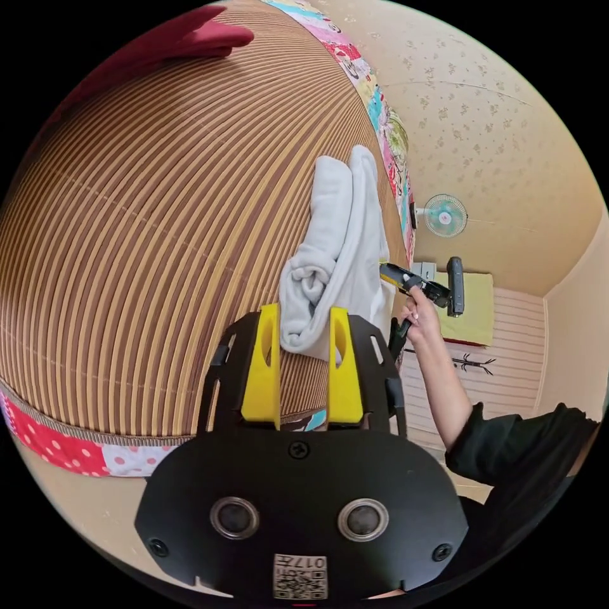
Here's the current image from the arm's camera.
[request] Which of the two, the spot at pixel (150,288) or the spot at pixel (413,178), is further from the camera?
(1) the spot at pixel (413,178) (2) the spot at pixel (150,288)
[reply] 1
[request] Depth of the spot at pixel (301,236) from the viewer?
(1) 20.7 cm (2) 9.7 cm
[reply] 1
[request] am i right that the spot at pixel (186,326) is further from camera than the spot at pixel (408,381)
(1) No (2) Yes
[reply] 1
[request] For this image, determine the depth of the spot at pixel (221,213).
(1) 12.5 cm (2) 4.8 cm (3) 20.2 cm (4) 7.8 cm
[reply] 1
